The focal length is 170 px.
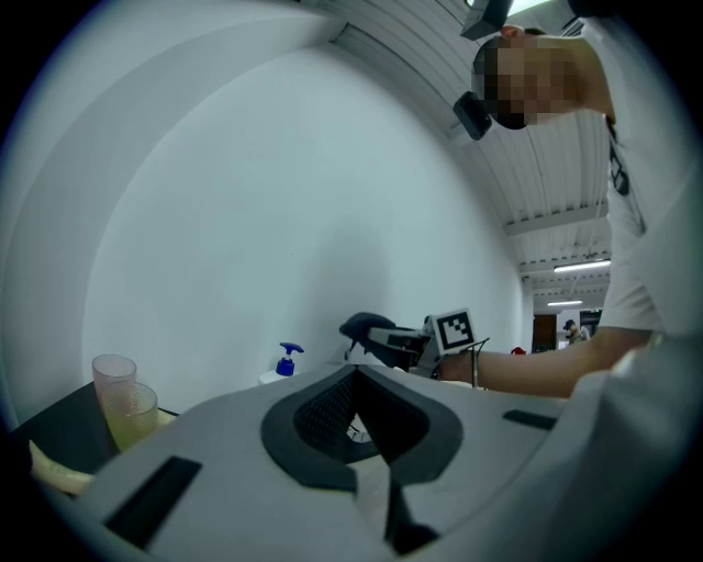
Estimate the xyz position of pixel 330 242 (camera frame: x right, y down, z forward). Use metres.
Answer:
(-0.058, -0.098, 0.397)

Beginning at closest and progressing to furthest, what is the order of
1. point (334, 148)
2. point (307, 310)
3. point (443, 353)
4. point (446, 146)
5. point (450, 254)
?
point (443, 353)
point (307, 310)
point (334, 148)
point (450, 254)
point (446, 146)

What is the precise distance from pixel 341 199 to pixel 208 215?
1.057ft

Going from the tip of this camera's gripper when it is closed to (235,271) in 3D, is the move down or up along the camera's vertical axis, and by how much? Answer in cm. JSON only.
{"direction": "up", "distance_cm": 7.3}

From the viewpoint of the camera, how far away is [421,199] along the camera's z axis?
2.098ft

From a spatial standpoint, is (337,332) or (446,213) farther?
(446,213)

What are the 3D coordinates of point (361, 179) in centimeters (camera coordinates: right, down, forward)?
(2.7, -32.4, 47.2)

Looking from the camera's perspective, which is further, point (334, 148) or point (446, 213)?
point (446, 213)

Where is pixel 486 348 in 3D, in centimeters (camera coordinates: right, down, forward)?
(99.8, 50.4, 99.7)

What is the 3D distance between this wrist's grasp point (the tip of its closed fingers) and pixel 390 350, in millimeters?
228

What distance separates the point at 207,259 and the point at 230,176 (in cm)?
19.2

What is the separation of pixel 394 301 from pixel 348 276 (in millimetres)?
177

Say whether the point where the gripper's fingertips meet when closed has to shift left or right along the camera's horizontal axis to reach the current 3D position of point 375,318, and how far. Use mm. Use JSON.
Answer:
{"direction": "right", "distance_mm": 35}

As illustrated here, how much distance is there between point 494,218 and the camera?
1539mm

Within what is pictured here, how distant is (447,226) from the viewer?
0.745m

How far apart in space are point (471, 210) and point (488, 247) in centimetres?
38.8

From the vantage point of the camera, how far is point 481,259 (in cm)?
101.7

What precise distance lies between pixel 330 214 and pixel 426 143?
92.3 cm

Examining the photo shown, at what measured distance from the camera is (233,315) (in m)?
0.273

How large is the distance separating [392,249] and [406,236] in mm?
97

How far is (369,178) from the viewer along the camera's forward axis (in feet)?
1.605

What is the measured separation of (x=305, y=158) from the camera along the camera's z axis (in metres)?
0.375

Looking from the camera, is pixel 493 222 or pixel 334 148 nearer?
pixel 334 148

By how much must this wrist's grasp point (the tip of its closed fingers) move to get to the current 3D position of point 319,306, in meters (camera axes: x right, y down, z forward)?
(-0.087, 0.004, 0.261)

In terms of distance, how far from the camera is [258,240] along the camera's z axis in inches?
12.21

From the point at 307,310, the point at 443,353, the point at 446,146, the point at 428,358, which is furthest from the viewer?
the point at 446,146

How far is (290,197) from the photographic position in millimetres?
351
